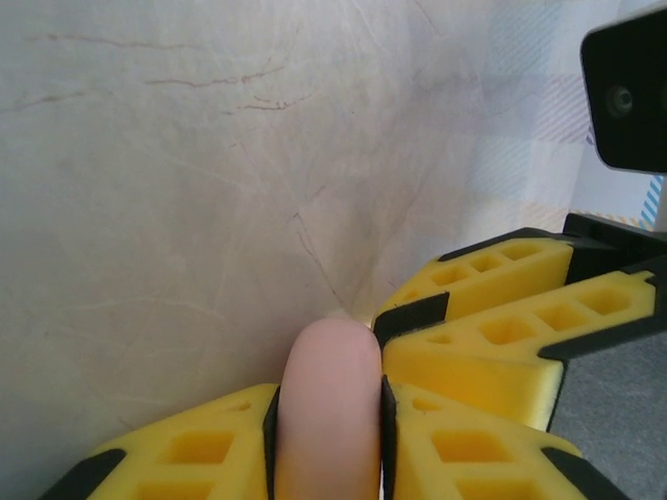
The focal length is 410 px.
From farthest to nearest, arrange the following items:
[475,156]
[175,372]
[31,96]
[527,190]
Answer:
1. [527,190]
2. [475,156]
3. [175,372]
4. [31,96]

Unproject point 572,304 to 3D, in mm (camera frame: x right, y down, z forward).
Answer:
(57, 12, 95)

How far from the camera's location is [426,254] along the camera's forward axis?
0.16 metres

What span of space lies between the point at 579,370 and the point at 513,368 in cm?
1.2

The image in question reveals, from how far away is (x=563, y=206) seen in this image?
0.46 meters

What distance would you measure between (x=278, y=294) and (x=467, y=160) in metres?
0.12

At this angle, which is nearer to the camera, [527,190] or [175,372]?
[175,372]

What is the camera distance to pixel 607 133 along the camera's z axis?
0.13 meters

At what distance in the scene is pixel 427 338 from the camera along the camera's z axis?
0.10 m

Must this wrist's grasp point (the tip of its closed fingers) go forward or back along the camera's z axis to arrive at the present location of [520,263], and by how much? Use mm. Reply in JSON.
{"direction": "forward", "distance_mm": 26}

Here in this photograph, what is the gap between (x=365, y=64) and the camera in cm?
10.0

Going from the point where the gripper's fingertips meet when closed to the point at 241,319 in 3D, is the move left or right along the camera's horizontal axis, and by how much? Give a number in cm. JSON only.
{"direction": "left", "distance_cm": 1.9}

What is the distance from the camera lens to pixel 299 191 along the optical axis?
9.2 centimetres

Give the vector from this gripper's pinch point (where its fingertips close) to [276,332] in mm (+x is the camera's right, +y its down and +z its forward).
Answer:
(-13, -16, 4)

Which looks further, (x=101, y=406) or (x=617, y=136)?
(x=617, y=136)

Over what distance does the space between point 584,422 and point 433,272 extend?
0.06m

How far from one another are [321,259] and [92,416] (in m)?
0.06

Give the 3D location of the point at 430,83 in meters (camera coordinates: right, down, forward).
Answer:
(0.033, -0.054, 0.130)

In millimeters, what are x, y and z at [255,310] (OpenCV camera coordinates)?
(-16, 13, 90)

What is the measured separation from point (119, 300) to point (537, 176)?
31.1cm

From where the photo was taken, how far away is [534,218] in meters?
0.33

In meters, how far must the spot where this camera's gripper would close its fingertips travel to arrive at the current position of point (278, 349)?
0.02

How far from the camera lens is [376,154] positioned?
0.11 meters

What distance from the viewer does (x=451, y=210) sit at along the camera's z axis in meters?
0.17

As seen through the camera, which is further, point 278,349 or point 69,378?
point 278,349

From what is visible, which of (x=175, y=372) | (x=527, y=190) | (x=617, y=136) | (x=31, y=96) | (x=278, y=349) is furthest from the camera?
(x=527, y=190)

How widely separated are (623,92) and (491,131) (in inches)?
2.98
